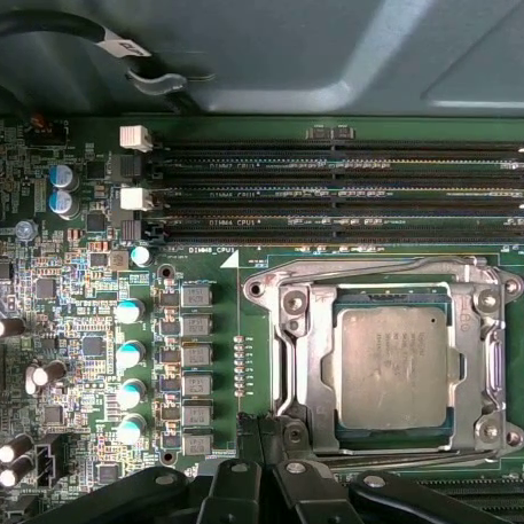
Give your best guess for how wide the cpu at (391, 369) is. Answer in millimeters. 41 mm.
